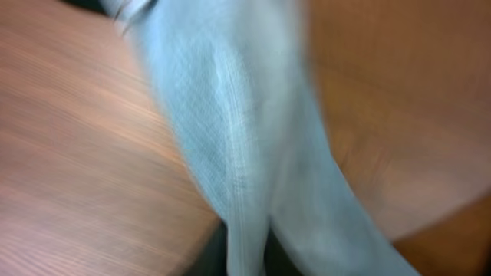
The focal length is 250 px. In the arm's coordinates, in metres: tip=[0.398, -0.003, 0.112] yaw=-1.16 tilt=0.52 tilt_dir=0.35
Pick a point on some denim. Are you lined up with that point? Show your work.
Denim: pixel (245, 153)
Spot straight below the gripper: (239, 186)
Error right in the picture ≈ 0.006 m
Error up in the picture ≈ 0.028 m
Picture right, in the arm's axes = (cos(yaw), sin(yaw)) = (cos(-1.16), sin(-1.16)) = (0.399, -0.917)
Picture up, in the arm's axes = (-sin(yaw), cos(yaw)) = (0.917, 0.399)
Move = error right × picture right + error up × picture up = 0.006 × (0.399, -0.917) + 0.028 × (0.917, 0.399) = (0.028, 0.006) m
Goal = tip + move = (0.398, -0.003) + (0.028, 0.006) = (0.426, 0.003) m
Distance to move = √(0.028² + 0.006²) = 0.029 m
Lined up (within 0.02 m)? 0.029 ≥ 0.02, so no
